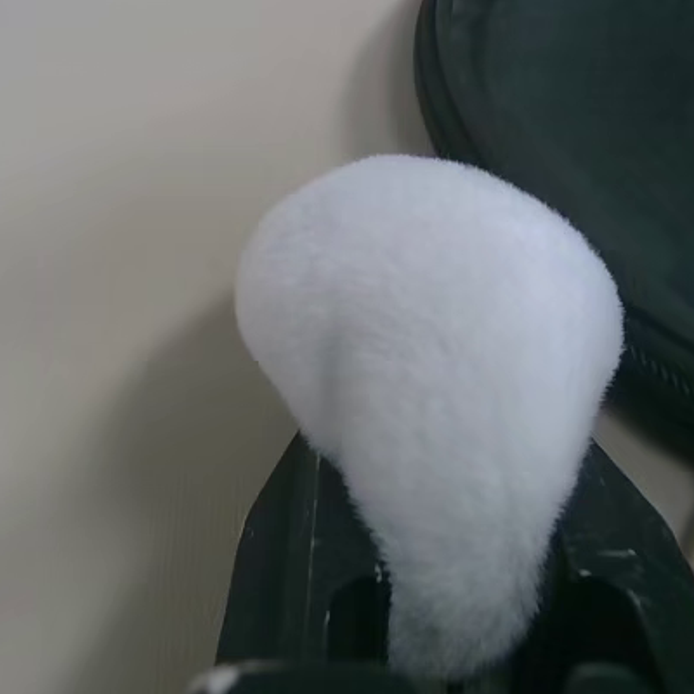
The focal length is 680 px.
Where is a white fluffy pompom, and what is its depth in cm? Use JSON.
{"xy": [431, 403], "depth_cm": 6.0}
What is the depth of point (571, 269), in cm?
6.7
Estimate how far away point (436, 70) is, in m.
0.14
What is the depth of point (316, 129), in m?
0.16
